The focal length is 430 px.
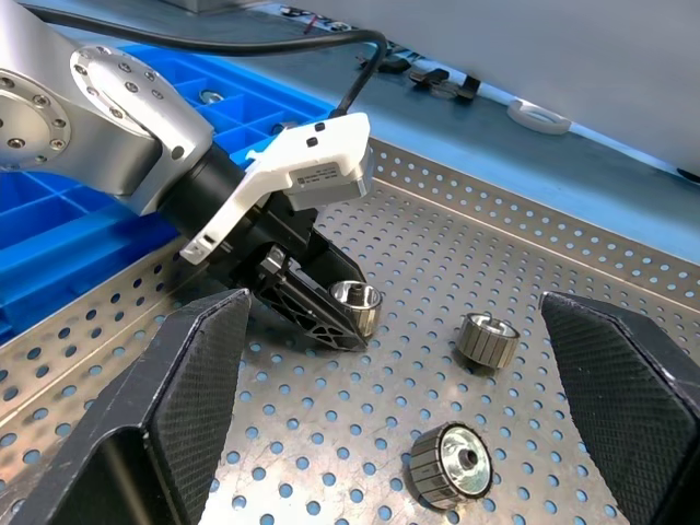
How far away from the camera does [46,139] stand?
0.173m

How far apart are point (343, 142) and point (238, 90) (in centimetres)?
30.5

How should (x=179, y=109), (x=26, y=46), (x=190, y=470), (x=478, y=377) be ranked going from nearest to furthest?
(x=190, y=470) → (x=26, y=46) → (x=179, y=109) → (x=478, y=377)

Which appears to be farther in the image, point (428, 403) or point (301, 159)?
point (428, 403)

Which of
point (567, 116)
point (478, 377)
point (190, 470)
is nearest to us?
point (190, 470)

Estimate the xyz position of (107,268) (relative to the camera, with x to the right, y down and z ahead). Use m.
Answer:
(-0.132, 0.003, 0.241)

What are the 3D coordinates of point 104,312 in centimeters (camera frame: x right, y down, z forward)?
(-12.5, 2.6, 22.5)

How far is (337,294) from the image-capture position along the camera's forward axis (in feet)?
0.906

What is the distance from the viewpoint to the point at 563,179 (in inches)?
20.34

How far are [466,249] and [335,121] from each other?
194 millimetres

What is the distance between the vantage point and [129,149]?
19.1 cm

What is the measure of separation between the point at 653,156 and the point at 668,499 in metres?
0.743

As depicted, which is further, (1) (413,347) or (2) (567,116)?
(2) (567,116)

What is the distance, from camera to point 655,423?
0.207ft

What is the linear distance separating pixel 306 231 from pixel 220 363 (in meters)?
0.166

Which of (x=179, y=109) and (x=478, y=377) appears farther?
(x=478, y=377)

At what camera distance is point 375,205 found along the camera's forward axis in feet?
1.288

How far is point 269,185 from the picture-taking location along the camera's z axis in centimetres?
20.6

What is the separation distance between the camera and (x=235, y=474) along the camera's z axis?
19.3 centimetres

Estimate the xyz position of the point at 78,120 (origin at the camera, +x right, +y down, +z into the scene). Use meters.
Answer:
(-0.108, -0.058, 0.173)

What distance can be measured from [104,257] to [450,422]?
200mm

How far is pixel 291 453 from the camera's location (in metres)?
0.205

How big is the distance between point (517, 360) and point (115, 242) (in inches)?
10.08
